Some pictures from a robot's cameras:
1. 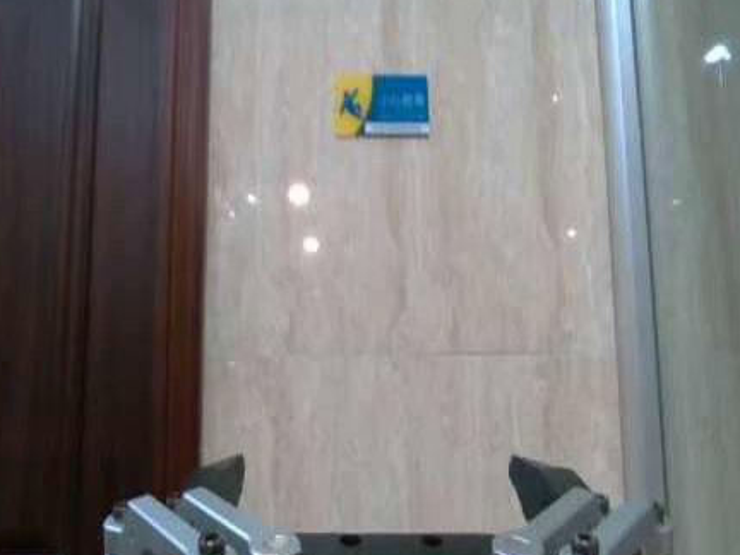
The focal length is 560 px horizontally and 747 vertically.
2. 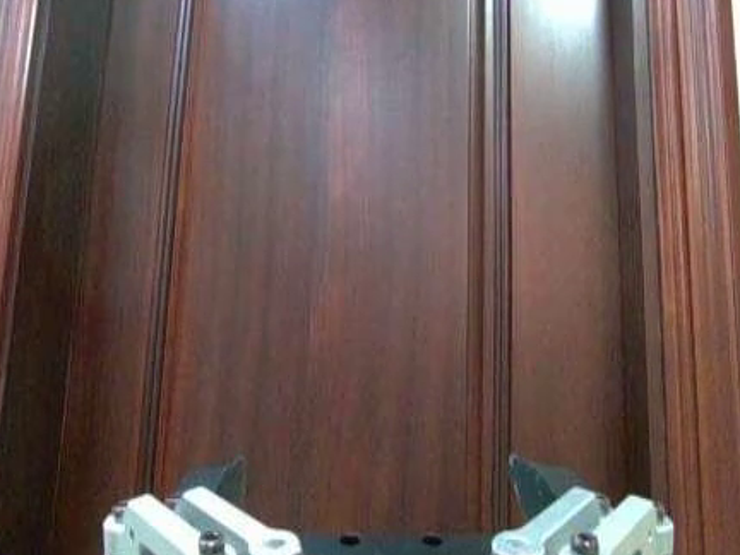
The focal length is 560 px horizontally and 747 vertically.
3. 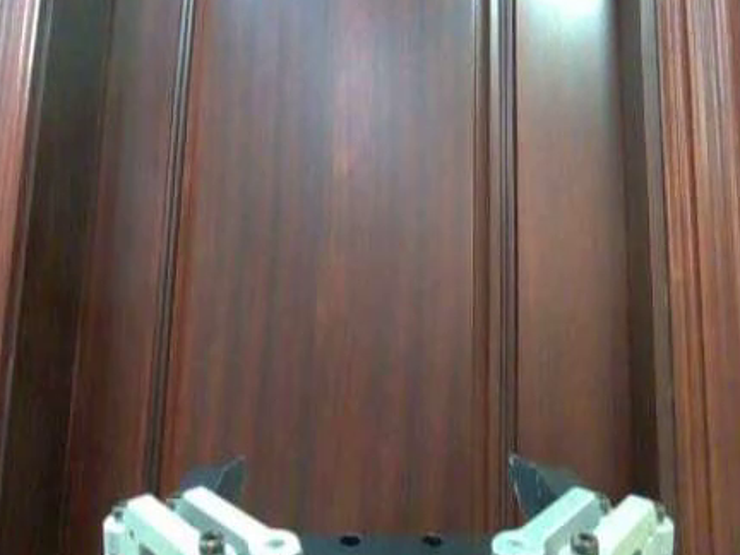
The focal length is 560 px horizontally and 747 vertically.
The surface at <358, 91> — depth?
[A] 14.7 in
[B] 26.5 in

B

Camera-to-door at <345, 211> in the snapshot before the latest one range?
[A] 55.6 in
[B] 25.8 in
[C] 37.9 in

B

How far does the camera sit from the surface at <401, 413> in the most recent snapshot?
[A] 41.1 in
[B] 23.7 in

B

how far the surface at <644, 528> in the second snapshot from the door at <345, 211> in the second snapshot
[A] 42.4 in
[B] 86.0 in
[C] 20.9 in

C

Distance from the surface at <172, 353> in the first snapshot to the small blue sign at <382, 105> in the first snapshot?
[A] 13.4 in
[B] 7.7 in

A

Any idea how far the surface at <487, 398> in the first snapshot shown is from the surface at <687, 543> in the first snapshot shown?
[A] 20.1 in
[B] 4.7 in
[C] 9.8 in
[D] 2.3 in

C

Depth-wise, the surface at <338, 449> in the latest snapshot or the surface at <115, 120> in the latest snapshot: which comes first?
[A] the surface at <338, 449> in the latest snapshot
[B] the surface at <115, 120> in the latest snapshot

A

